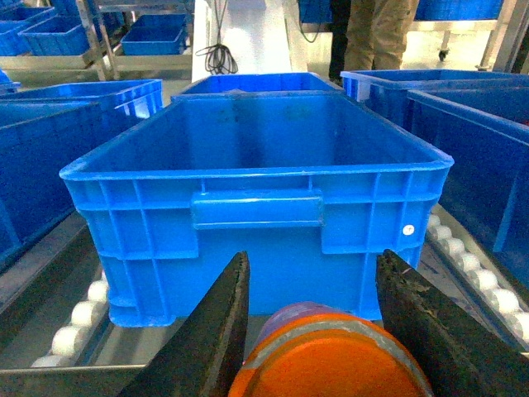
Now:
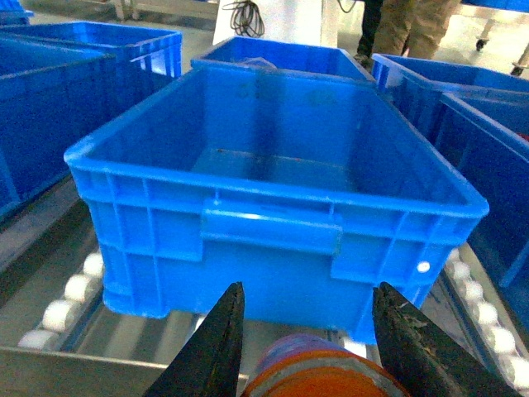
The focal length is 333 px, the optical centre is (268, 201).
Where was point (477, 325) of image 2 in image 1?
[479, 292]
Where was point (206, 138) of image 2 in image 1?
[194, 166]
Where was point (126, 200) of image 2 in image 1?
[121, 206]
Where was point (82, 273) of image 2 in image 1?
[87, 300]
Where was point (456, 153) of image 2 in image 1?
[429, 140]
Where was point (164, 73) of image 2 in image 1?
[148, 116]
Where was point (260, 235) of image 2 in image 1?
[248, 217]
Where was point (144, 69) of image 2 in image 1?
[128, 114]
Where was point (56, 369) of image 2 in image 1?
[70, 385]
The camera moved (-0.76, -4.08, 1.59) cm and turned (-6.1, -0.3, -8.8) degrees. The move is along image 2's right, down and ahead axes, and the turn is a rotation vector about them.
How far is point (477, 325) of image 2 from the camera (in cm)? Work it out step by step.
In image 1: (479, 292)
Lens distortion: small
Corrected for the turn = (479, 292) rotated by (6.1, 0.3, 8.8) degrees = (462, 285)
Disparity in y = 285 - 325 = -40 px
Pixels from centre = 285 - 201 = 84 px
Depth = (focal length × move down - pixels from centre × move ahead) / disparity = (333 × (-4.08) - 84 × 1.59) / (-40) = (-1358.64 - 133.56) / (-40) = -1492.2 / (-40) = 37.3 cm
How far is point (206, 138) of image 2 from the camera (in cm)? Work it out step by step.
In image 1: (194, 166)
Lens distortion: small
Corrected for the turn = (194, 166) rotated by (6.1, 0.3, 8.8) degrees = (204, 119)
Disparity in y = 119 - 138 = -19 px
Pixels from centre = 119 - 201 = -82 px
Depth = (focal length × move down - pixels from centre × move ahead) / disparity = (333 × (-4.08) - (-82) × 1.59) / (-19) = (-1358.64 - (-130.38)) / (-19) = -1228.26 / (-19) = 64.6 cm
